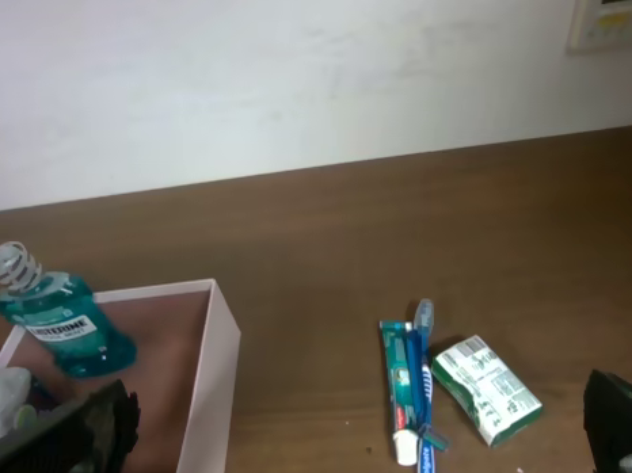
[request] Which way, and how far, should the hand shift sideways to be centered on the blue mouthwash bottle? No need to be exact.
[reply] left by 26cm
[request] How far left or right of the fingertips is the toothpaste tube at (393, 330)? No need to be exact.
[reply] right by 5cm
[request] Say the depth of the toothpaste tube at (393, 330). No need to be exact.
[reply] about 46cm
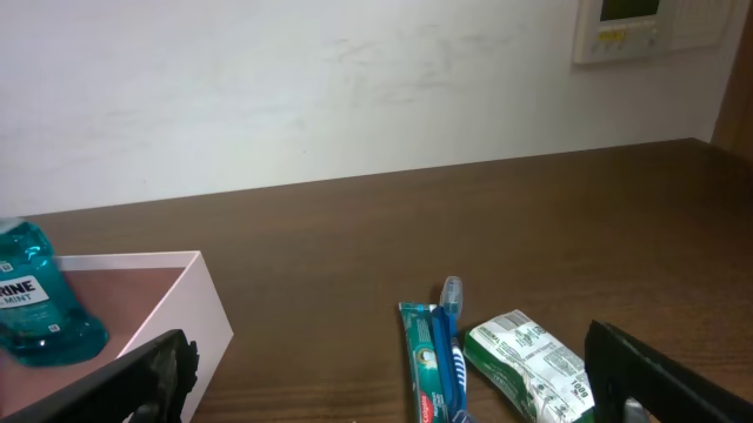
[request] Which way, and how far, should the hand shift sideways to be centered on the green-and-white packet? No need to be exact.
[reply] right by 10cm
[request] How far left or right of the fingertips is the toothpaste tube at (417, 311)? No need to be exact.
[reply] right by 4cm
[request] Say the depth of the green-and-white packet. No need to be exact.
[reply] about 24cm
